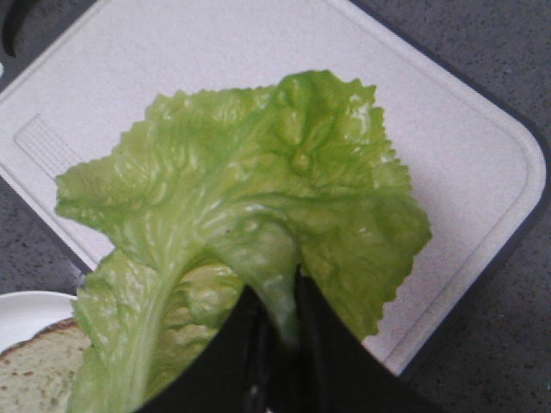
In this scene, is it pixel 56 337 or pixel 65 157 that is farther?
pixel 65 157

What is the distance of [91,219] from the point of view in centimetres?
13.1

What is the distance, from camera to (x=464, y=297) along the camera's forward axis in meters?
0.235

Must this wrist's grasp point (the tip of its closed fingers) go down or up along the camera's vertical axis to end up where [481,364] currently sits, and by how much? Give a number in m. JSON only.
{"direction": "down", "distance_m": 0.059}

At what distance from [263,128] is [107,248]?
16.4 centimetres

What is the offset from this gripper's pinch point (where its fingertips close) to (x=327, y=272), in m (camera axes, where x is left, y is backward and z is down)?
(-0.013, -0.004, -0.010)

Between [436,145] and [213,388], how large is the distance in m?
0.225

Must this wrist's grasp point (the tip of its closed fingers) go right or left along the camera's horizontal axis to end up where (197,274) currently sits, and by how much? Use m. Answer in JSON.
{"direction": "left", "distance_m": 0.024}

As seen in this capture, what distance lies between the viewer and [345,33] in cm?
27.7

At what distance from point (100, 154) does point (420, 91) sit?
0.668ft

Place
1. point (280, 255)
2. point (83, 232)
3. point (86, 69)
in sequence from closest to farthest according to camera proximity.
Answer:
point (280, 255) → point (83, 232) → point (86, 69)

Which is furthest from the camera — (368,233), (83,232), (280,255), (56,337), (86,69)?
(86,69)

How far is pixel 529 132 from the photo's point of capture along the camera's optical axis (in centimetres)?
25.4

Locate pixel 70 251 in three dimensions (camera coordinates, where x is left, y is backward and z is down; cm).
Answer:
(12.1, -25.5, 3.3)

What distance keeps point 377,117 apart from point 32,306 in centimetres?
21.0

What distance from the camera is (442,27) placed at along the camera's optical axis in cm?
28.0

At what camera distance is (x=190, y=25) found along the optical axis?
11.22 inches

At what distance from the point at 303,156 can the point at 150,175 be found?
5.0 centimetres

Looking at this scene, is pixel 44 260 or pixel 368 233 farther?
pixel 44 260

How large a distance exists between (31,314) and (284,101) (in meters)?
0.197

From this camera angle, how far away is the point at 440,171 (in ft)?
0.824

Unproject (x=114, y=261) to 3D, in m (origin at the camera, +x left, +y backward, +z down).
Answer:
(0.047, -0.126, 0.019)

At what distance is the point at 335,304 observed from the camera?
0.119 m

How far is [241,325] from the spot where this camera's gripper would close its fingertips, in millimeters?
32

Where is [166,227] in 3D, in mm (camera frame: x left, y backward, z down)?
(31, -122, 9)

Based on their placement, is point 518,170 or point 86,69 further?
point 86,69

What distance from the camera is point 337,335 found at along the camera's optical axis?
3.32 inches
